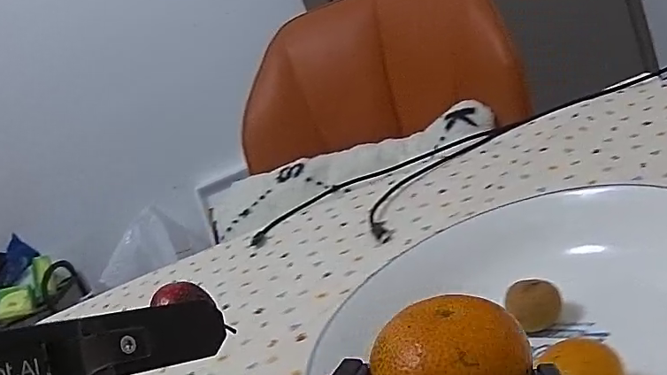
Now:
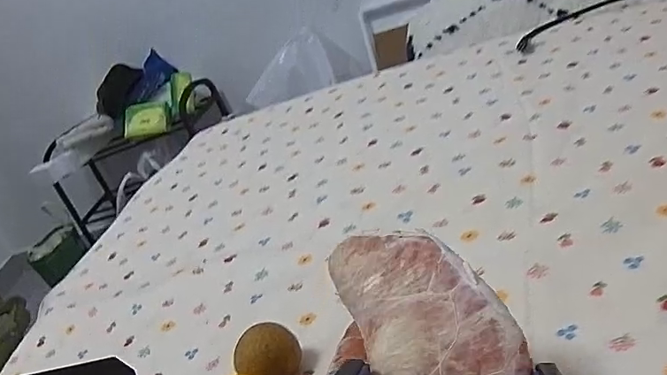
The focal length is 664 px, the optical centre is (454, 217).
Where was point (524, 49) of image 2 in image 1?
[258, 242]
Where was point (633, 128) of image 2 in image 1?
[301, 310]
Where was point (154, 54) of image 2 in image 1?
[15, 238]
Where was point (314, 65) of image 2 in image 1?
[156, 244]
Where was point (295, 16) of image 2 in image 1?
[139, 197]
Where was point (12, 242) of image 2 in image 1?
out of view
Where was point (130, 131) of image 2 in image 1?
out of view
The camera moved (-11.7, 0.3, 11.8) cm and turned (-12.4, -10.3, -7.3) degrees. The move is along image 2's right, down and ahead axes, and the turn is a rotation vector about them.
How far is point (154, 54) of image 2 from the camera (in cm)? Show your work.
Match in image 1: (15, 238)
Lens distortion: too large to triangulate
Estimated depth ≈ 176.8 cm
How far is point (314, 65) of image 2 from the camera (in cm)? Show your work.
Match in image 1: (156, 244)
Lens distortion: too large to triangulate
Estimated depth ≈ 159.3 cm
